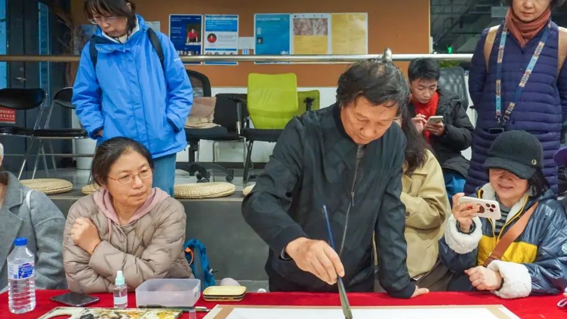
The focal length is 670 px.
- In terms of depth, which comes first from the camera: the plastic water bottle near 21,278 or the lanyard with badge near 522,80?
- That would be the plastic water bottle.
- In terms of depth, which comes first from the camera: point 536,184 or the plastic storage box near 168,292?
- That would be the plastic storage box near 168,292.
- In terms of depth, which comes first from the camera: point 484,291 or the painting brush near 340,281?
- That would be the painting brush near 340,281.
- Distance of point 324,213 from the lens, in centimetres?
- Depth: 203.9 cm.
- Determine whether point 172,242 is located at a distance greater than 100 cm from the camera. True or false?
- true
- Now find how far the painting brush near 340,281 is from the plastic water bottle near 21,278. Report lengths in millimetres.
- Approximately 928 mm.
